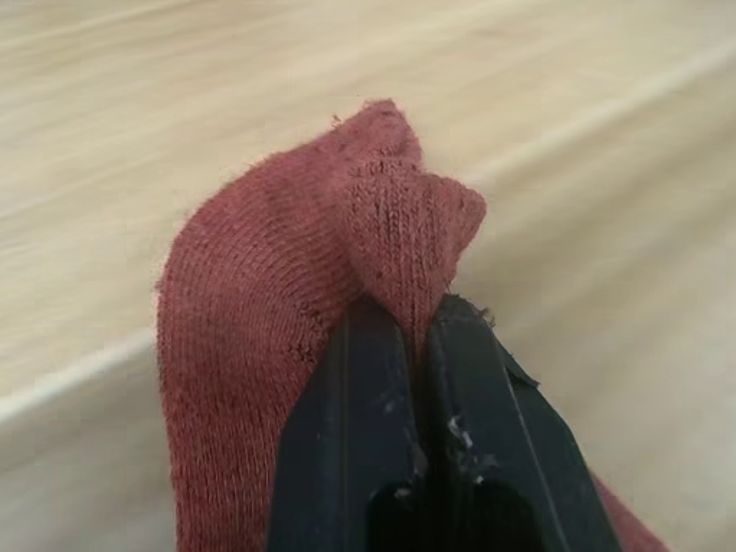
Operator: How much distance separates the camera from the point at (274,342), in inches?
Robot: 3.7
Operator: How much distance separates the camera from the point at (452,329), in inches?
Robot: 2.9
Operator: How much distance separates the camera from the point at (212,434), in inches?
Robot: 3.5
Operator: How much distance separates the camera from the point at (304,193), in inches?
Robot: 4.2
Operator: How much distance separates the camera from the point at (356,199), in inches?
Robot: 3.3
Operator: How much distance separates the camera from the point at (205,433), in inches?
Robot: 3.5
